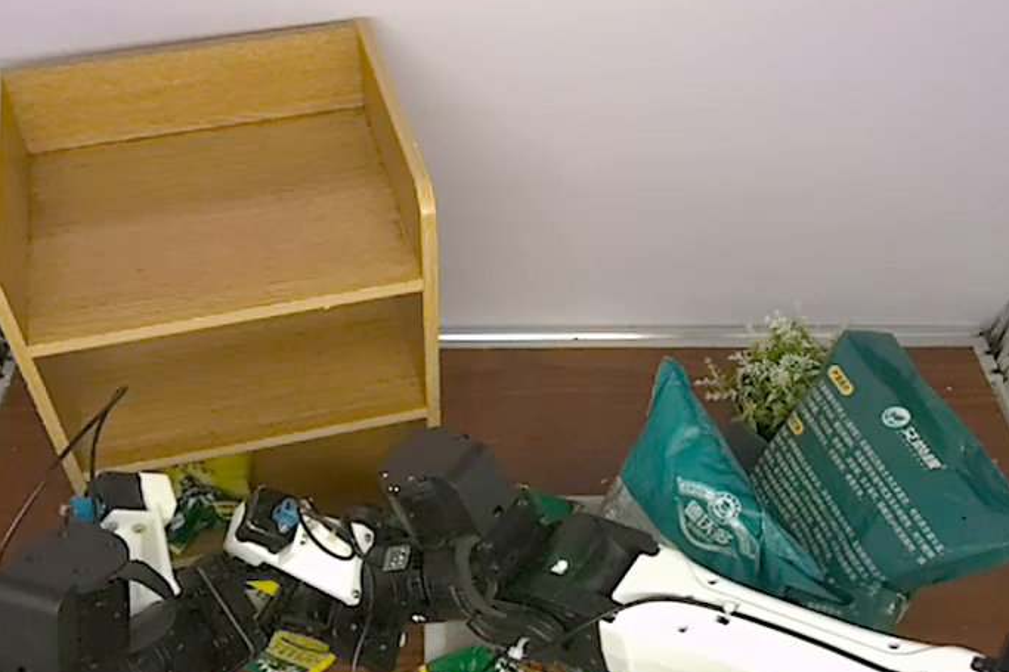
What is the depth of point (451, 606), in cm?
65.8
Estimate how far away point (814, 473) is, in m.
0.822
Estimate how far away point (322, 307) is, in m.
0.827
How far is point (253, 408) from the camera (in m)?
0.956
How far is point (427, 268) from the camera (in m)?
0.822
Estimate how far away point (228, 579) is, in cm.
64.2
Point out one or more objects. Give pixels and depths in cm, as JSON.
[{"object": "artificial green plant", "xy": [767, 380], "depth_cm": 96.4}, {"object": "large dark green bag", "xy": [878, 483], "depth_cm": 77.5}]
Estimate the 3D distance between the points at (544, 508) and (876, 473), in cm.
26.9
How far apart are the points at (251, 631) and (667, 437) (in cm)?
35.2
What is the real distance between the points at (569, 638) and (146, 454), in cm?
47.5
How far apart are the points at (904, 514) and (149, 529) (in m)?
0.514
